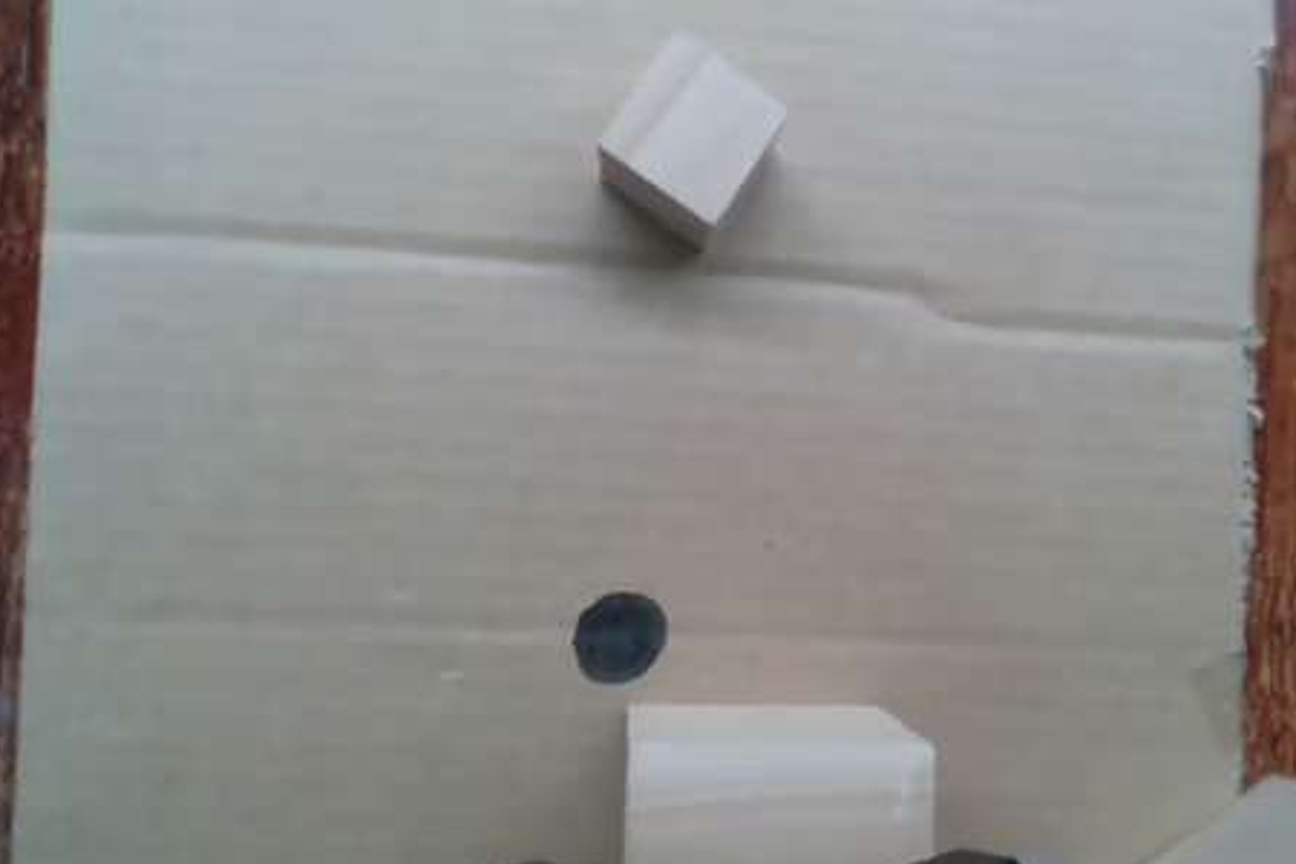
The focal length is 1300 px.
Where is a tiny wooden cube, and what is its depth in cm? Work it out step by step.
Pixel: (689, 139)
Edge pixels: (630, 98), (749, 179)
Size in the image = sqrt((749 - 630)^2 + (179 - 98)^2) = 144 px
True size ≈ 3.0 cm
Depth = focal length * true size / size in the image = 1300 * 3.0 / 144 = 27.1 cm
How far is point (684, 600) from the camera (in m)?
0.309
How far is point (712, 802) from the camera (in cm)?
25.1
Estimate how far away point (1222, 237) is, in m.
0.327
